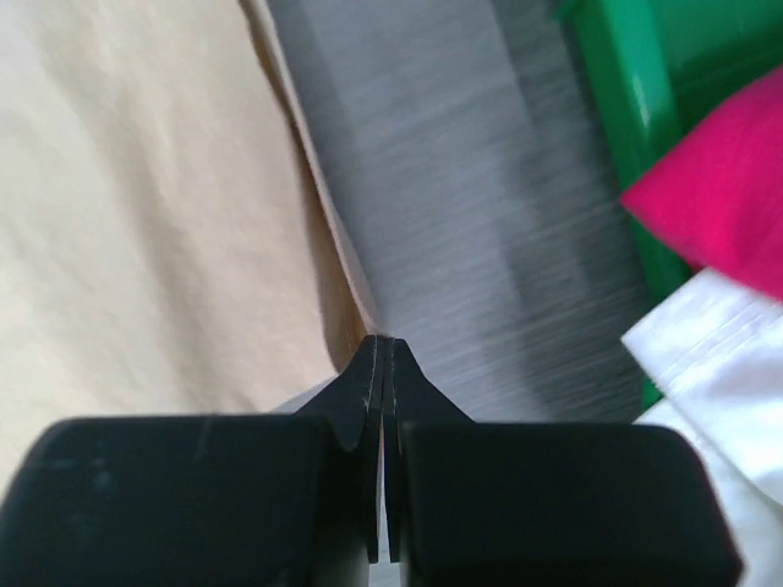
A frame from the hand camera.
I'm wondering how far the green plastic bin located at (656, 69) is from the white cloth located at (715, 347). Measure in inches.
Just about 3.1 inches.

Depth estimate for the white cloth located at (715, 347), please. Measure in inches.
The camera is 5.0 inches from the white cloth located at (715, 347).

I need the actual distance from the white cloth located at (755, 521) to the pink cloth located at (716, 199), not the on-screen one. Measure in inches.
roughly 3.3 inches

